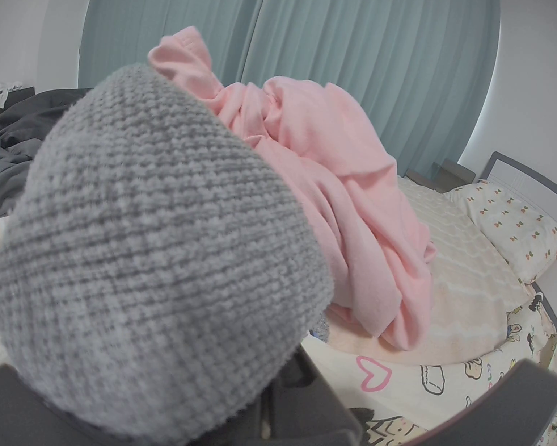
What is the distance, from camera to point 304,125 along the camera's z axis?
3.77 inches

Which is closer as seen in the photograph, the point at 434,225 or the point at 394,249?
the point at 394,249

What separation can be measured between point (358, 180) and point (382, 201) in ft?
0.081

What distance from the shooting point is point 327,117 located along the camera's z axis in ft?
0.333

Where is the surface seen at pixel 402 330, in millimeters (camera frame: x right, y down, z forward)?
(87, 74, 107)

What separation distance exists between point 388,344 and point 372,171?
12.9cm

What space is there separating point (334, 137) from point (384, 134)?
4.319 ft

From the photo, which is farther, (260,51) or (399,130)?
(399,130)

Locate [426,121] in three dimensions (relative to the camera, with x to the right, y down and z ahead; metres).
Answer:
(1.043, -0.692, 1.014)

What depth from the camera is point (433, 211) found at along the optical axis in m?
0.530

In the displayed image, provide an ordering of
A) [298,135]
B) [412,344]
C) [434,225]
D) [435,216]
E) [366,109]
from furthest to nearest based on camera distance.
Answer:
[366,109]
[435,216]
[434,225]
[412,344]
[298,135]

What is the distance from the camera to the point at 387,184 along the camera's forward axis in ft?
0.371

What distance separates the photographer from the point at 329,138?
9.7 cm

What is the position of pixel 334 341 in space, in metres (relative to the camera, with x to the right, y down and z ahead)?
(0.040, 0.081, 0.115)

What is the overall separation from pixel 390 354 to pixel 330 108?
7.08 inches

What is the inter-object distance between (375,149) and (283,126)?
6.0 cm

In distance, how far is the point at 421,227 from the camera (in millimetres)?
173

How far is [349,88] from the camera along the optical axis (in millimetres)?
968

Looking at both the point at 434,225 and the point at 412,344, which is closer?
the point at 412,344

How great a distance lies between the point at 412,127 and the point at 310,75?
76.0 cm

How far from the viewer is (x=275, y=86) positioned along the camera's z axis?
0.106 m

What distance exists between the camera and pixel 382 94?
95.1 cm

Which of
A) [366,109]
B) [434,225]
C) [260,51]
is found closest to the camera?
[434,225]
